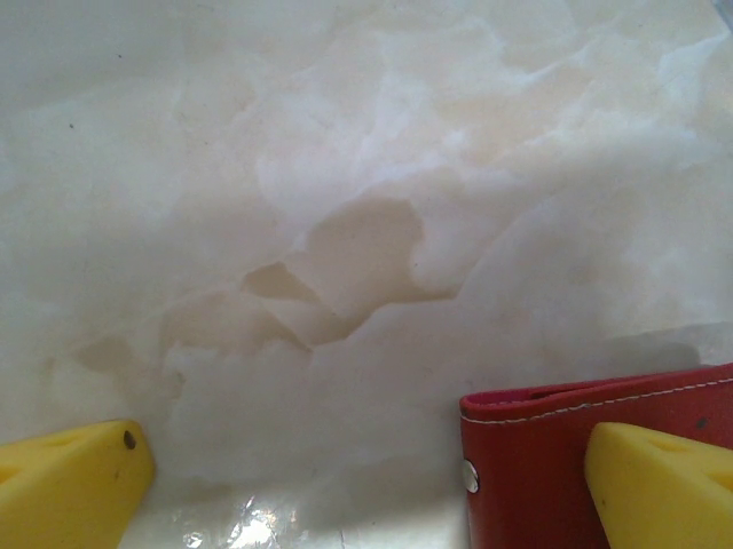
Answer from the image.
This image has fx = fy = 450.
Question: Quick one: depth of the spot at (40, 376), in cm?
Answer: 8.9 centimeters

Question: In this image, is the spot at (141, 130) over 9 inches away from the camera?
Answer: Nope

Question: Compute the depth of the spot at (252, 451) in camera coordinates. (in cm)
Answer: 9.6 centimeters

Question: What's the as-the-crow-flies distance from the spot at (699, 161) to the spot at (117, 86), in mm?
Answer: 134 millimeters

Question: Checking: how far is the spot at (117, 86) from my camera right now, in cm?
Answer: 8.8 centimeters

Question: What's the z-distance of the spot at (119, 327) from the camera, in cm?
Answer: 9.1 centimeters

